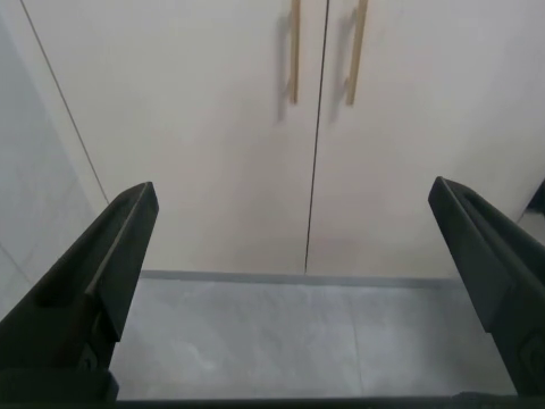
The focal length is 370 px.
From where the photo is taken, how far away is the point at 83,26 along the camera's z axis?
48.4cm

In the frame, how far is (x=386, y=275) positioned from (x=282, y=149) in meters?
0.418

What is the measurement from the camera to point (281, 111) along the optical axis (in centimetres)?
56.1

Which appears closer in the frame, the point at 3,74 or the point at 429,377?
the point at 3,74

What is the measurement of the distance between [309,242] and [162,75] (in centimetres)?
42.9

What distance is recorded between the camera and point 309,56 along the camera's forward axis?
500 millimetres

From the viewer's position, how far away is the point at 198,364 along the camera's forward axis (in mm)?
810

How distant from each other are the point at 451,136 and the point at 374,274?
374 millimetres

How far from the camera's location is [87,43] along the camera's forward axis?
49.9cm

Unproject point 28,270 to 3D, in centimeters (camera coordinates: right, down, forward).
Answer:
(-36.1, 9.8, 53.9)

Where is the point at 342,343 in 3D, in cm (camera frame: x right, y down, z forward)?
(15.9, 31.7, 83.9)

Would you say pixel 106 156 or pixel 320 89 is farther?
pixel 106 156

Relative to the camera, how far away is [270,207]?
2.308 feet

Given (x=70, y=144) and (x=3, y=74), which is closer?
(x=3, y=74)

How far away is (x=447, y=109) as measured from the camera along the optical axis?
545mm

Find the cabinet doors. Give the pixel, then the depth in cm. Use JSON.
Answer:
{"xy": [245, 135], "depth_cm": 59.2}

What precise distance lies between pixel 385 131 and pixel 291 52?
0.199 metres

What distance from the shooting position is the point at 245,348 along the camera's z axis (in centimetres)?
83.5
